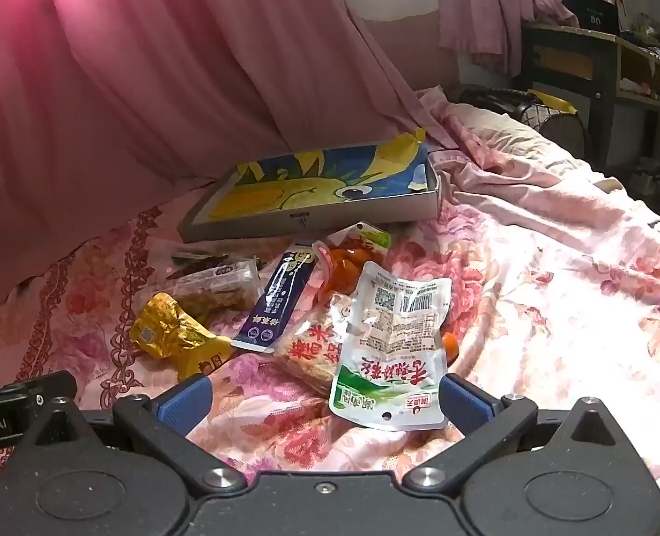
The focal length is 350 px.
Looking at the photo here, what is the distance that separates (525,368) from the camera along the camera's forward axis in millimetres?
260

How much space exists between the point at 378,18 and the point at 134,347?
0.859 m

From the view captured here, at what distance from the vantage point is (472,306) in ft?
1.070

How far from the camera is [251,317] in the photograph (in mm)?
351

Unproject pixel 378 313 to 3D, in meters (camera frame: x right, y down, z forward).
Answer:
(0.044, 0.041, 0.318)

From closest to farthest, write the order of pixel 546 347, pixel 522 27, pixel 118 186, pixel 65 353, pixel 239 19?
pixel 546 347 < pixel 65 353 < pixel 239 19 < pixel 118 186 < pixel 522 27

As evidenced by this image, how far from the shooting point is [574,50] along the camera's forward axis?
23.40 inches

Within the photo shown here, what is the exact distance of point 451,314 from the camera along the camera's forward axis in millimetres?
327

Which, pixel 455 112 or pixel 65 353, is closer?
pixel 65 353

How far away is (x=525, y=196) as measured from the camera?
431 millimetres

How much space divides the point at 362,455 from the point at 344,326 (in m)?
0.123

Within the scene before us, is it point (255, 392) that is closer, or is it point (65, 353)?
point (255, 392)

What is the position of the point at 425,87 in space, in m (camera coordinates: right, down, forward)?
(0.255, -0.487, 0.829)

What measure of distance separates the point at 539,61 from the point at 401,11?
0.422 meters

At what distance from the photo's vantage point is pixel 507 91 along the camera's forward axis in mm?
672

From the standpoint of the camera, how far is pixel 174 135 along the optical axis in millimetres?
623

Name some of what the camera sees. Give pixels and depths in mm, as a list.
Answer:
- white packet [392,344]: 295 mm

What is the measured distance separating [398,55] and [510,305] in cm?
73.4
